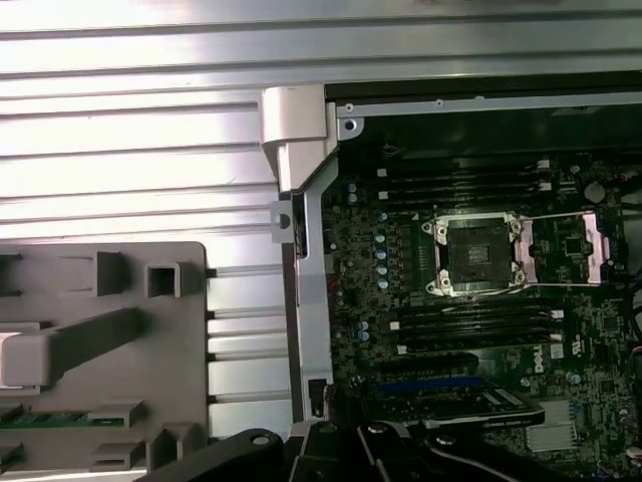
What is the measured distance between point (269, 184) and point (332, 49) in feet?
0.477

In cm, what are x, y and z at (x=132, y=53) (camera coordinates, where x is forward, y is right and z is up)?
(38.1, -18.1, 18.7)

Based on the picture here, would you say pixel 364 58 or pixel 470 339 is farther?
pixel 364 58

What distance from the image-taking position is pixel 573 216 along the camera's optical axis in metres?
0.372

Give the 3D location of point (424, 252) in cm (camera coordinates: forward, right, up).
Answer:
(36.5, 9.6, -0.6)

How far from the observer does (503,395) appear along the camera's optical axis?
0.323m

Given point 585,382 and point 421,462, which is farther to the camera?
point 585,382

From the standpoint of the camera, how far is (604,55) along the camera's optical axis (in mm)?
388

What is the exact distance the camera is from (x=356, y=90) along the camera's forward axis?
8.43 inches

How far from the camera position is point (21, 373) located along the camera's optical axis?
0.751 feet

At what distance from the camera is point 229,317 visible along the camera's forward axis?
37.8cm

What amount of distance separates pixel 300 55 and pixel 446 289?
263 millimetres

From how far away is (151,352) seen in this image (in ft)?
1.212

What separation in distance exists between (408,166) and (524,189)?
109 millimetres

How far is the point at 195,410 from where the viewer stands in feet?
1.212

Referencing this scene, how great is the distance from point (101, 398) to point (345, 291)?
0.812 ft

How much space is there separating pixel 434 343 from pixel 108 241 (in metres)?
0.321

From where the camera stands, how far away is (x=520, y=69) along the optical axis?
15.29 inches

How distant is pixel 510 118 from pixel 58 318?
40.8 cm

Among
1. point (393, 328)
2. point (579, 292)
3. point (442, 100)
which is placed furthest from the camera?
point (579, 292)

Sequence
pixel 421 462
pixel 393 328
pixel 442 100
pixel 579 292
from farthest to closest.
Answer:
1. pixel 579 292
2. pixel 393 328
3. pixel 442 100
4. pixel 421 462

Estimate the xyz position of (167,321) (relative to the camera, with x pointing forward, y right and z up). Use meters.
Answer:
(0.371, -0.143, -0.070)
